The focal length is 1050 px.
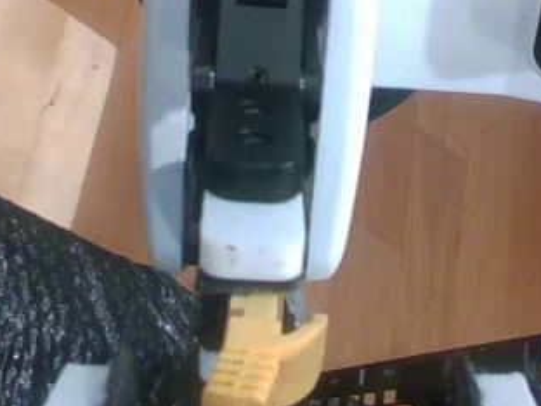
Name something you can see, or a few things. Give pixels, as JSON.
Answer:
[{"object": "thin yellow network cable", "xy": [247, 375]}]

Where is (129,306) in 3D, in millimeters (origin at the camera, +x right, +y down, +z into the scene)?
(-79, 58, 600)

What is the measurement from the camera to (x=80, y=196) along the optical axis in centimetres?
71.6

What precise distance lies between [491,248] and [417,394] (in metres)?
1.935

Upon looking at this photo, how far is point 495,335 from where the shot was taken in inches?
96.12

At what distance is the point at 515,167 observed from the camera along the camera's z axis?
105.27 inches

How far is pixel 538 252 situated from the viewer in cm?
267.0

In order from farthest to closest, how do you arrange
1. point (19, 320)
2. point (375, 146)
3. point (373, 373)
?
1. point (375, 146)
2. point (373, 373)
3. point (19, 320)

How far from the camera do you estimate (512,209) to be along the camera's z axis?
262.1cm

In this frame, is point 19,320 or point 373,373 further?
point 373,373

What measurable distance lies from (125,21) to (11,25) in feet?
3.695

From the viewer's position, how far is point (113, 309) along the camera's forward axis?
59.1 cm

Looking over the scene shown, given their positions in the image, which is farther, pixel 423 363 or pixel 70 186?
pixel 70 186

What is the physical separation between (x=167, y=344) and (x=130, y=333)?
0.027m

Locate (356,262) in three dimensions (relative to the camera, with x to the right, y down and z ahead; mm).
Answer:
(173, 121, 2133)

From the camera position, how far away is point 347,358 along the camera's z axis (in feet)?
6.737

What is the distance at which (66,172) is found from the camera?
709mm
